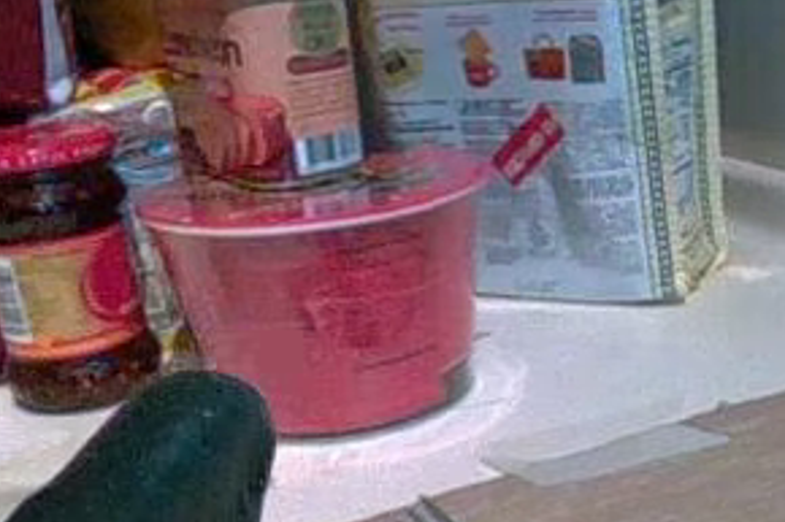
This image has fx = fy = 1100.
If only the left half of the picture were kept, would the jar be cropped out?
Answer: no
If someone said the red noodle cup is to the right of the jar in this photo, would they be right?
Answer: yes
